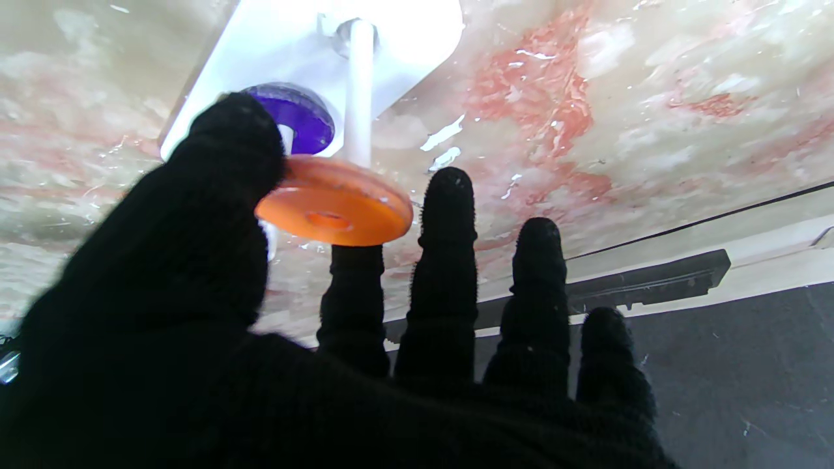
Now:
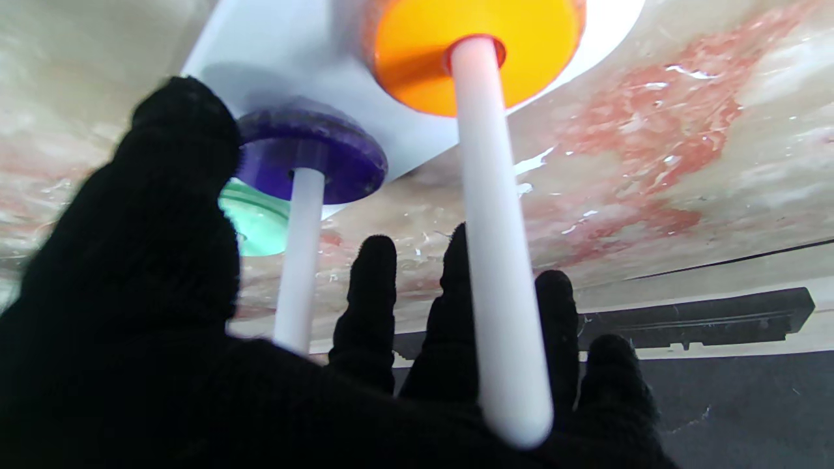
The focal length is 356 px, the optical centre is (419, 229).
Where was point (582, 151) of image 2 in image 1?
[486, 117]
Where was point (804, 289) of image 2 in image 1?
[723, 250]
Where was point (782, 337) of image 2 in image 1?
[705, 292]
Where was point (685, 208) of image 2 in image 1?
[592, 171]
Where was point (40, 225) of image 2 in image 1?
[88, 189]
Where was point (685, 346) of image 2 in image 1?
[628, 307]
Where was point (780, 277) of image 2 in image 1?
[704, 242]
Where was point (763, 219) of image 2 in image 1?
[667, 184]
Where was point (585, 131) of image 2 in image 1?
[482, 101]
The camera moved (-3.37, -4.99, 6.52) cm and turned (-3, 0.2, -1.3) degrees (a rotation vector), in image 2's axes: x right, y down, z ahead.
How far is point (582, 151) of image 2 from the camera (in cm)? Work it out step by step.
Match in image 1: (486, 117)
Lens distortion: small
Without the rotation = (486, 117) rotated by (3, -0.2, 1.3) degrees = (489, 98)
Shift in x = 489 - 582 = -93 px
Pixels from centre = 489 - 419 = 70 px
Depth = (focal length · move right - pixels from centre · move ahead) / shift = (356 · (-3.37) - 70 · 6.52) / (-93) = (-1199.72 - 456.4) / (-93) = -1656.12 / (-93) = 17.8 cm
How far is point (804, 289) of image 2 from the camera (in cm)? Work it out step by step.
Match in image 1: (723, 250)
Lens distortion: too large to triangulate
Depth by eye ≈ 35.0 cm
